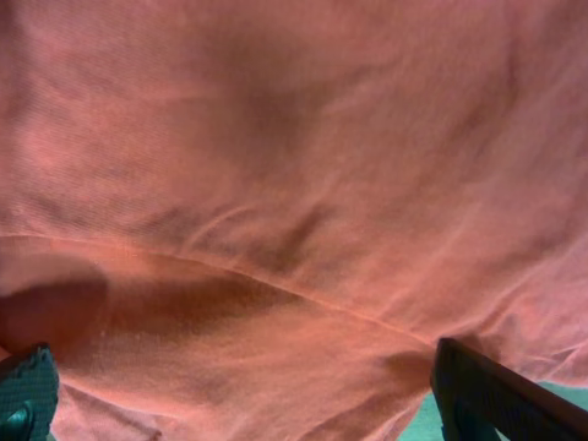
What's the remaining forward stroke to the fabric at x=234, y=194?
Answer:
1.6 inches.
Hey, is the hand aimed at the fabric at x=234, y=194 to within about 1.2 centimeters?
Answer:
No.
